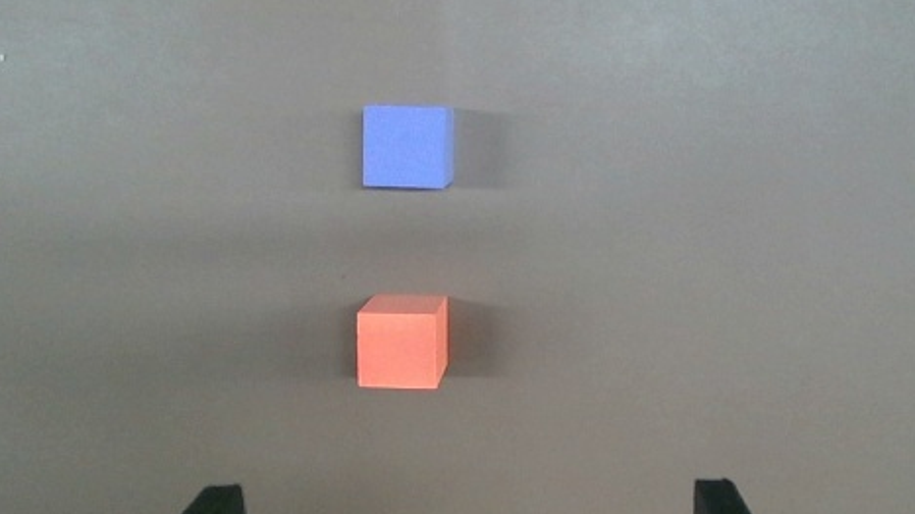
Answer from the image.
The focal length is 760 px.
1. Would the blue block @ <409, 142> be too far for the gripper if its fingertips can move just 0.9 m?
no
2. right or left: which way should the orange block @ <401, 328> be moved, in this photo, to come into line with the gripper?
right
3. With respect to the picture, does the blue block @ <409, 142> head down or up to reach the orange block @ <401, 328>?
down
